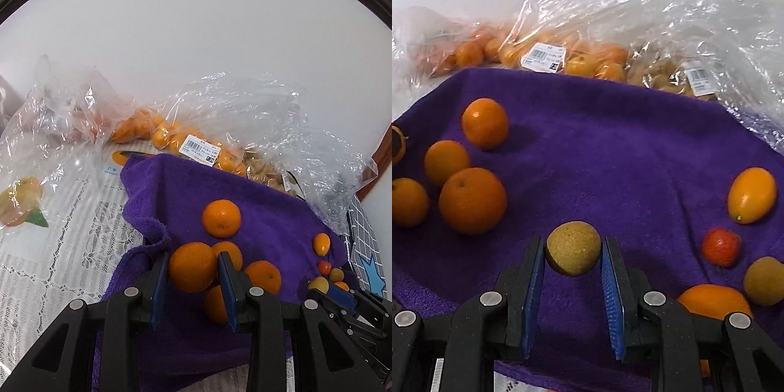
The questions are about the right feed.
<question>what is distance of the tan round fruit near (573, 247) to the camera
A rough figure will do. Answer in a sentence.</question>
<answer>The tan round fruit near (573, 247) sits 0.11 metres from the camera.</answer>
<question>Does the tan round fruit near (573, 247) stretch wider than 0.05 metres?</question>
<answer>No</answer>
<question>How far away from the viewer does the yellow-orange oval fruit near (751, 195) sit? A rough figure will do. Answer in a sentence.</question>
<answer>The distance from the camera to the yellow-orange oval fruit near (751, 195) comes out to 0.15 metres.</answer>
